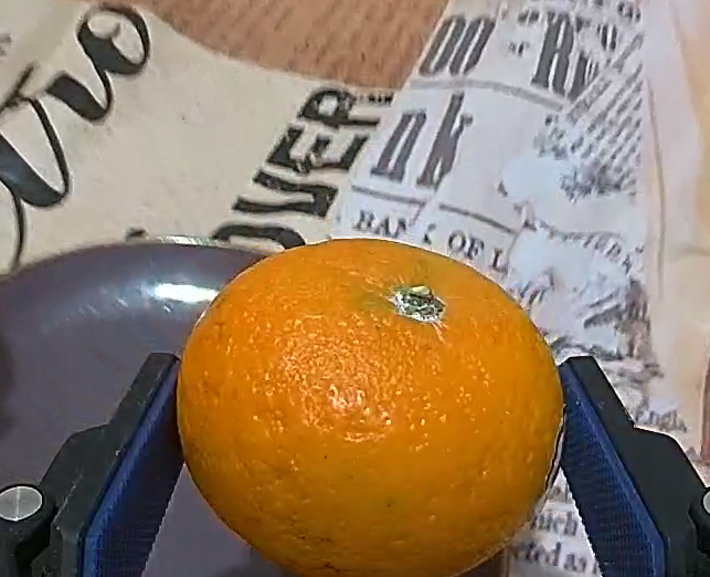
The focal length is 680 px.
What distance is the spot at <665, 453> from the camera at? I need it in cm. 8.7 cm
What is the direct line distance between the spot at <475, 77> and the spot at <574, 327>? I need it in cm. 13.8 cm
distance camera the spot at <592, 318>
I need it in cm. 23.4 cm
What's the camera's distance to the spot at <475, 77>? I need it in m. 0.309 m
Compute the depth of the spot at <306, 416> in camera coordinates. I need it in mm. 90 mm
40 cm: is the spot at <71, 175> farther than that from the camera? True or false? false
